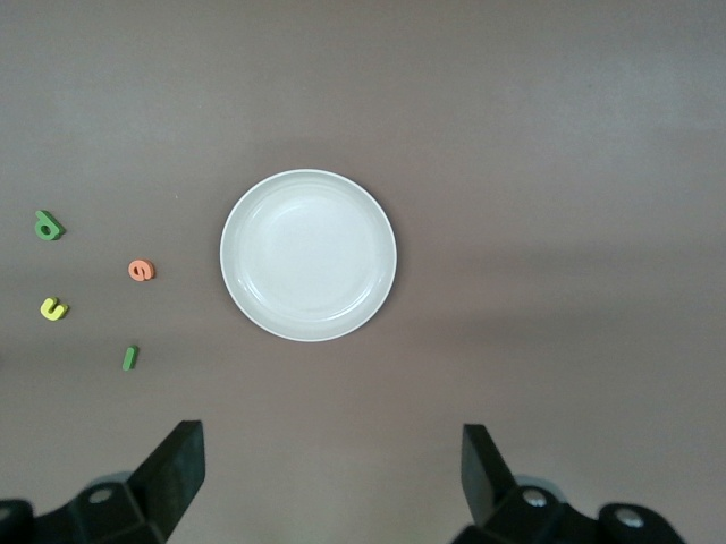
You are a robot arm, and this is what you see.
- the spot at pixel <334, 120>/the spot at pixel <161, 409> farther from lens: the spot at pixel <161, 409>
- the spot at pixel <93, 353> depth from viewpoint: 542mm
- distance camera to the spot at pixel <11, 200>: 497mm
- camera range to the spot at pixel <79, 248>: 512mm
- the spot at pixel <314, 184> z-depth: 489mm
